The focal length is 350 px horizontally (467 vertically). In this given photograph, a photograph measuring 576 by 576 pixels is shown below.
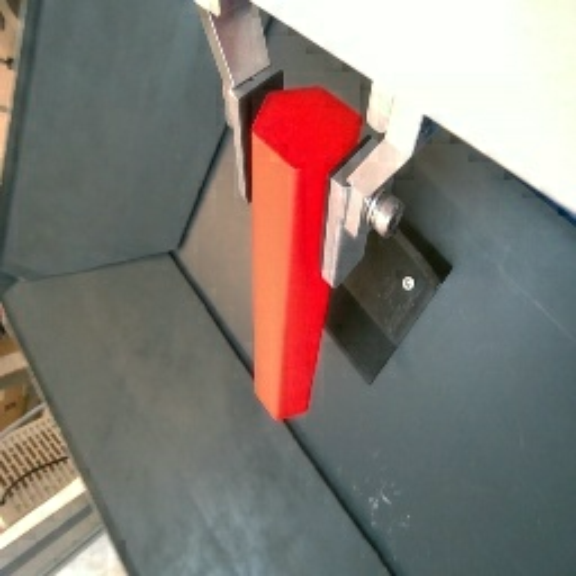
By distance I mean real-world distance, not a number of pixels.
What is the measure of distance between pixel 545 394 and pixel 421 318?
10.7 centimetres

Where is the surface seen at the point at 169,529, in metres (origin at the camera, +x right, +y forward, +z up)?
(-0.124, 0.387, -0.202)

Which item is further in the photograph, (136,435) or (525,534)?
(136,435)

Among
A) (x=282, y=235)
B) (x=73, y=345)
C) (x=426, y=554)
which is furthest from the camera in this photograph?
(x=73, y=345)

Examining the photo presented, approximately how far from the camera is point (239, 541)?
382 mm

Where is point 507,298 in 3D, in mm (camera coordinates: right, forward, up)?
(192, 296, -6)

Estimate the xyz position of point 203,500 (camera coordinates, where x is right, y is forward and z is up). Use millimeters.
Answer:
(-88, 396, -181)

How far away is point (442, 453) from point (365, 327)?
0.117m

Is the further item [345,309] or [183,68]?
[183,68]

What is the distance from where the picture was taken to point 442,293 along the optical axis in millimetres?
323

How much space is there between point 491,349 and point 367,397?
0.123m

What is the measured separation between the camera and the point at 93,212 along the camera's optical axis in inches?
17.92

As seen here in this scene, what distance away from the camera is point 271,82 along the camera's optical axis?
0.438ft

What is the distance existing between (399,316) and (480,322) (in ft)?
0.227

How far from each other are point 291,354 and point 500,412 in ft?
0.755

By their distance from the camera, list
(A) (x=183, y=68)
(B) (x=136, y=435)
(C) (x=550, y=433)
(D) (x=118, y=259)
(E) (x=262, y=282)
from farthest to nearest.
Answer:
(D) (x=118, y=259) > (B) (x=136, y=435) > (A) (x=183, y=68) > (C) (x=550, y=433) > (E) (x=262, y=282)

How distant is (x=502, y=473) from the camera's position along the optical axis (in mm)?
313

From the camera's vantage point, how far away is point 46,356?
45.2 cm

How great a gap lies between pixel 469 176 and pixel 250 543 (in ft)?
1.155

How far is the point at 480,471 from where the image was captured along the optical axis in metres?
0.323

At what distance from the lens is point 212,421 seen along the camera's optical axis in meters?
0.422

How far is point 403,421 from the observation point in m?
0.355

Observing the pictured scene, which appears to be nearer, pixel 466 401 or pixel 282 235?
pixel 282 235
